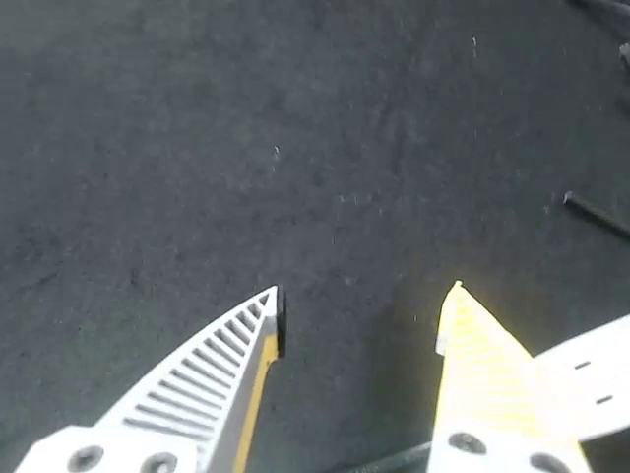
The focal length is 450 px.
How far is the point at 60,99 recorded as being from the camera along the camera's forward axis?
0.741 ft

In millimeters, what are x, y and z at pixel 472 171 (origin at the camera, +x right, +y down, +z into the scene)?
(75, -27, 200)

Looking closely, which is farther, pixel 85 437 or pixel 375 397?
pixel 375 397

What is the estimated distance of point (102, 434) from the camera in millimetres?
75

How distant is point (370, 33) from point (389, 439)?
7.45 inches

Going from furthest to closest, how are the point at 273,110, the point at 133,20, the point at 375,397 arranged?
the point at 133,20
the point at 273,110
the point at 375,397

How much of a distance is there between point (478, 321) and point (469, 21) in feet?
0.584

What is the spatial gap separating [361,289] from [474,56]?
131 millimetres

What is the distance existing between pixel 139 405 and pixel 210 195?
0.127 meters

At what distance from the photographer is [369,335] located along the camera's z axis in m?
0.178

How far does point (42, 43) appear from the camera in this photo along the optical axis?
0.784 ft

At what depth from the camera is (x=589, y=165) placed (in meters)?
0.199

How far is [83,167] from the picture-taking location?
0.212 metres

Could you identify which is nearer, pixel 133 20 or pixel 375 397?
pixel 375 397

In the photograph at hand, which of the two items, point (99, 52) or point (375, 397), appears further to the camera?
point (99, 52)

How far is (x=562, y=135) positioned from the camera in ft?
0.670

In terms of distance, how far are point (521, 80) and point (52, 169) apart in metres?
0.227

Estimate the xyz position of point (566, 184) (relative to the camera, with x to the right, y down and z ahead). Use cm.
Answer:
(11.4, -2.1, 19.6)

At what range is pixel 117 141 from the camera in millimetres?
215

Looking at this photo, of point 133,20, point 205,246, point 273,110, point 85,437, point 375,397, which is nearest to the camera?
point 85,437

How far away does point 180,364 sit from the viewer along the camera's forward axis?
0.315ft

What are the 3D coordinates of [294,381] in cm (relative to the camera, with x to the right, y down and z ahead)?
(-0.4, 5.8, 17.3)
